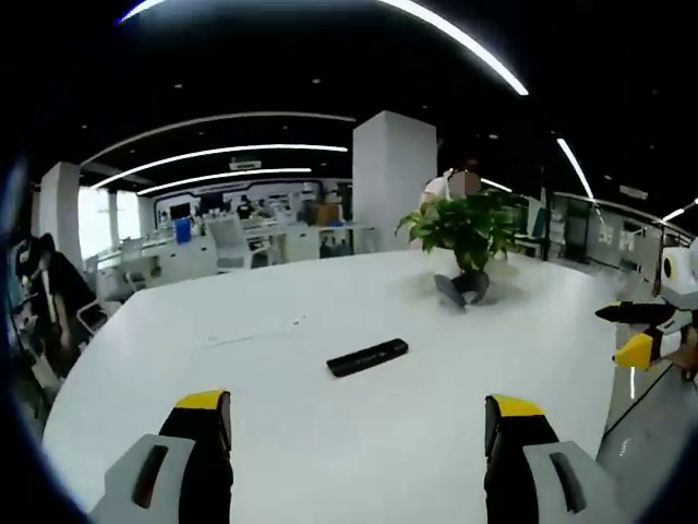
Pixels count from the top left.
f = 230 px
> what's the gap in depth from the point at x=314, y=464 to the white table at x=272, y=437
Round it.
about 0.03 metres
> Which lies at a shorter distance from the camera: the remote control at x=368, y=356 or the point at x=275, y=259?
the remote control at x=368, y=356
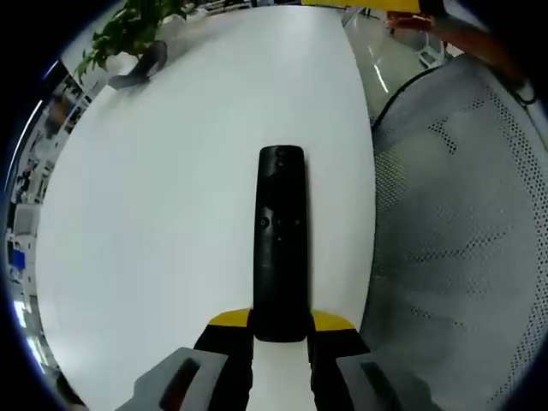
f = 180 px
> what's the gap in depth from the point at x=374, y=279 to the point at x=250, y=116
Round it.
about 0.04 metres
> Which lies at a shorter distance from the camera: the slim black remote control at x=280, y=244 or the white table at x=154, y=214?
the slim black remote control
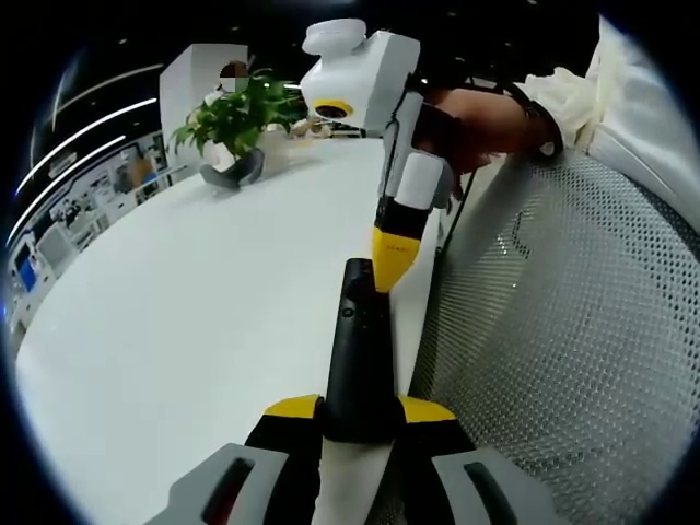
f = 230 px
> what's the gap in depth from the long black remote at x=354, y=340 to the potted plant at x=235, y=115
Round it.
about 0.28 metres
> Which lies at a shorter distance from the camera: the point at x=186, y=331 or the point at x=193, y=374?
the point at x=193, y=374
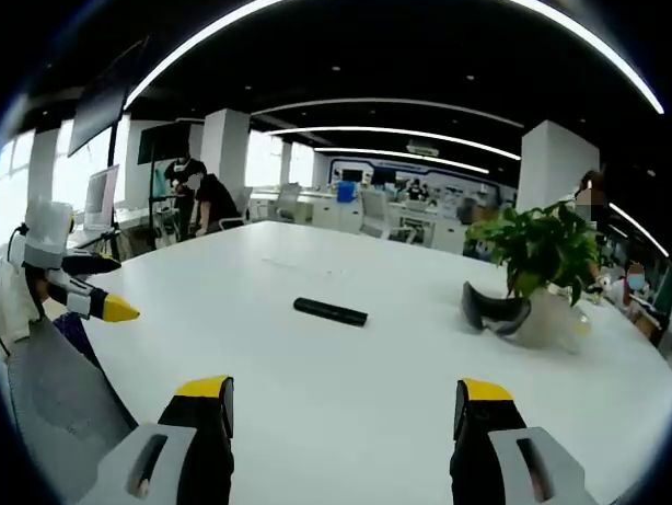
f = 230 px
> what's the gap in depth from the smooth white table at x=351, y=371 to the point at x=213, y=331
Round it.
about 0.05 metres
> Which lies at a shorter distance from the camera: the point at x=281, y=432 or the point at x=310, y=358?
the point at x=281, y=432
